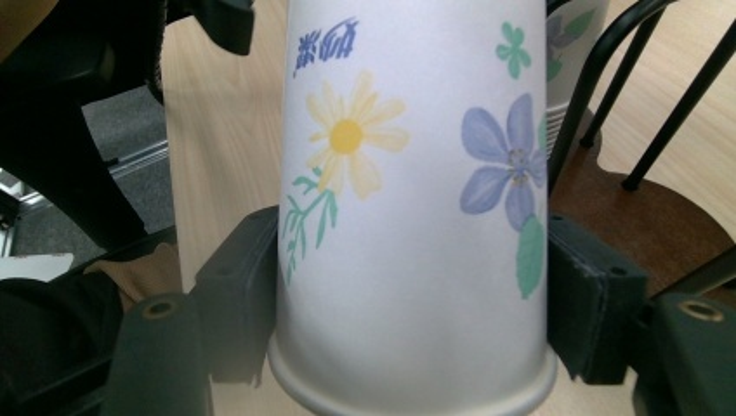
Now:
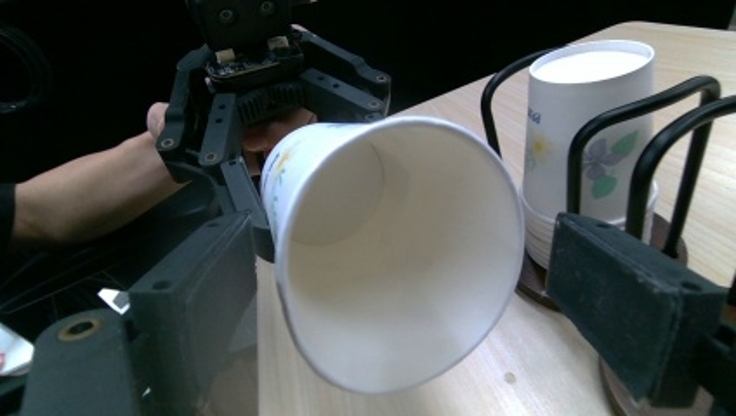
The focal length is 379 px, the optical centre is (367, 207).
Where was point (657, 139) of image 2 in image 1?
[620, 20]
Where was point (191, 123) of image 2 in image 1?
moved
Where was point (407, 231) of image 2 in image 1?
hidden
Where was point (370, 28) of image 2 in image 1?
out of view
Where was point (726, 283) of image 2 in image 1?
[625, 170]
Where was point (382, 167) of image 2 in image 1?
hidden
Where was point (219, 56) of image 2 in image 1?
out of view
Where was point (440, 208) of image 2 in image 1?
hidden
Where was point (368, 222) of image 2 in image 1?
hidden
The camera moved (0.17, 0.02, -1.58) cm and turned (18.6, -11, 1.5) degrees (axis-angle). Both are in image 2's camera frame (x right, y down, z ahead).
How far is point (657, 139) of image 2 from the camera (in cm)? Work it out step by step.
Match in image 1: (620, 20)
Lens distortion: small
With the camera's turn undone = (620, 20) rotated by (-18.6, 11, -1.5) degrees = (701, 132)
Shift in x = 701 - 657 = 44 px
Pixels from centre = 701 - 367 = 334 px
Depth = (focal length × move right - pixels from centre × move ahead) / shift = (379 × 0.17 - 334 × (-1.58)) / 44 = (64.43 - (-527.72)) / 44 = 592.15 / 44 = 13.5 cm
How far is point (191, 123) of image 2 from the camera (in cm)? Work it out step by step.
Match in image 1: it moved, so can't triangulate
Estimated depth ≈ 17.1 cm
